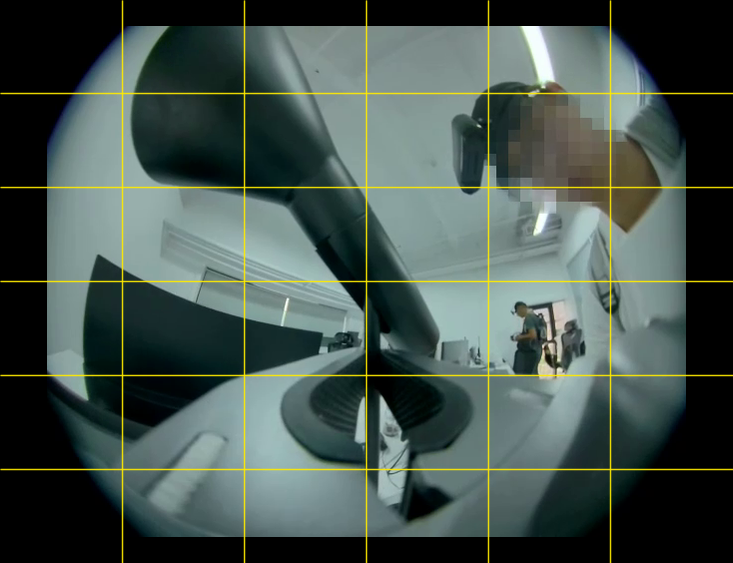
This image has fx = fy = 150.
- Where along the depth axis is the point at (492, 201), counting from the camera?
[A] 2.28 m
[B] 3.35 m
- A
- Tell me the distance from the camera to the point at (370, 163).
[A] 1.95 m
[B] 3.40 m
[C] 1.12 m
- A
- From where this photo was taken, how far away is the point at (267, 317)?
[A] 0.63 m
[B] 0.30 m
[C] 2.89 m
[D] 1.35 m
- C
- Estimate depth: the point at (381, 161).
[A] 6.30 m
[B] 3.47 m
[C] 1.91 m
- C
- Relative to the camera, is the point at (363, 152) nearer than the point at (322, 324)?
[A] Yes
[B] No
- A
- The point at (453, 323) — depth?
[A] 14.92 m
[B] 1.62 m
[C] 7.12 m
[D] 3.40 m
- D
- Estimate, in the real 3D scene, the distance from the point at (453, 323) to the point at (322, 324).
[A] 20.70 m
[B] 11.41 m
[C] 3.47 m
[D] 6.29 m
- C
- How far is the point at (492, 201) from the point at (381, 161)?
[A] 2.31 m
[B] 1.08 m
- A
